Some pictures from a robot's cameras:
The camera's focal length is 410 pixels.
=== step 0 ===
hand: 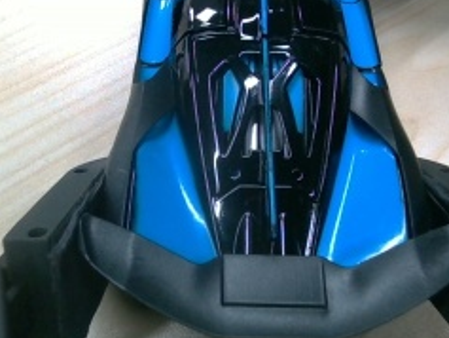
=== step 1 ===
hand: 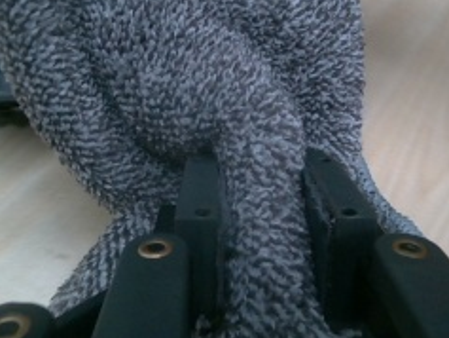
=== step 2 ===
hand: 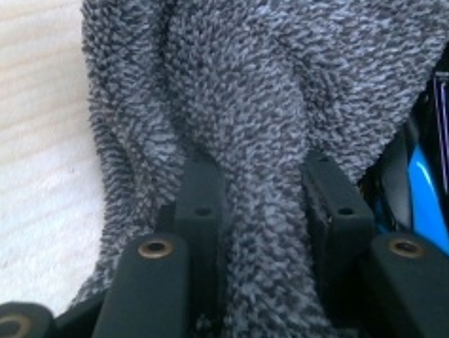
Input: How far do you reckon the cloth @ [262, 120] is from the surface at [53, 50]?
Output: Approx. 8cm.
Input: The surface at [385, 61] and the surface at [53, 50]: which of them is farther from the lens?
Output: The surface at [53, 50].
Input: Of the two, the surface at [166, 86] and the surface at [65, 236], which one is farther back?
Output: The surface at [65, 236].
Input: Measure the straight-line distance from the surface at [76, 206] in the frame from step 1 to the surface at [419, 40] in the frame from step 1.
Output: Approx. 22cm.
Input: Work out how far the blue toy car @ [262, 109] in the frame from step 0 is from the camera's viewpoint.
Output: Approx. 8cm.
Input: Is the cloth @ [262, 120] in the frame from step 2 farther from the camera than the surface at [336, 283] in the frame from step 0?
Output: Yes.
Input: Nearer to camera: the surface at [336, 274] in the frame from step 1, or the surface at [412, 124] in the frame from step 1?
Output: The surface at [336, 274] in the frame from step 1.
